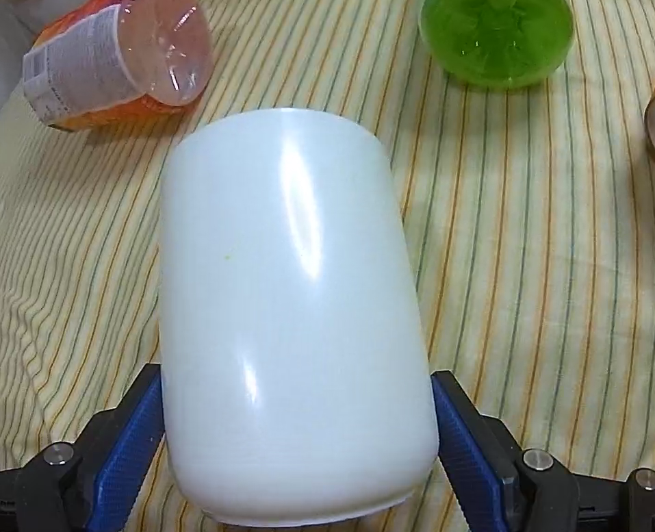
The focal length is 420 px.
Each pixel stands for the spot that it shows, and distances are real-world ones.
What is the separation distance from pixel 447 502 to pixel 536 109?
0.157 meters

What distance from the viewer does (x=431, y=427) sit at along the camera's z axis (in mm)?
90

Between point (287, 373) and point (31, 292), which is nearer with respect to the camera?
point (287, 373)

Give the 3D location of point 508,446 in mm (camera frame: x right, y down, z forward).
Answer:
(39, 39, 79)

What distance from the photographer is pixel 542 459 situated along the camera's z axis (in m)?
0.072

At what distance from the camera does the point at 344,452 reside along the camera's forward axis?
2.93 inches

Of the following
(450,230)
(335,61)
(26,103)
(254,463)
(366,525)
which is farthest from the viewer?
(26,103)

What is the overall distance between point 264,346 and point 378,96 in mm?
143

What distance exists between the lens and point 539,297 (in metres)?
0.133

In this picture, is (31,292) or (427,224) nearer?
(427,224)

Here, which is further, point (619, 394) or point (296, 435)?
point (619, 394)

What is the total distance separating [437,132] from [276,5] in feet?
0.498

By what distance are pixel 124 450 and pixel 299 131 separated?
84mm

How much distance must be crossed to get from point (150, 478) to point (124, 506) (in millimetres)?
91

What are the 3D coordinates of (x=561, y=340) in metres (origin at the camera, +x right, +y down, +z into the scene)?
(0.080, 0.025, 0.125)

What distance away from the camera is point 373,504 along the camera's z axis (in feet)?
0.252

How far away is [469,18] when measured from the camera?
13.4cm

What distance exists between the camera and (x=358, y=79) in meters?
0.189

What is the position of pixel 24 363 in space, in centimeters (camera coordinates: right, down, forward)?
(-17.3, 5.8, 19.1)

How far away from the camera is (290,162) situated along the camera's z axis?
0.311 ft

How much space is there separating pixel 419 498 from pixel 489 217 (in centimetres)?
10.2

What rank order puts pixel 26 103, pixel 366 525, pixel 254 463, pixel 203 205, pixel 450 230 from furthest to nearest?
pixel 26 103
pixel 450 230
pixel 366 525
pixel 203 205
pixel 254 463

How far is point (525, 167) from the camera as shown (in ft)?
0.492
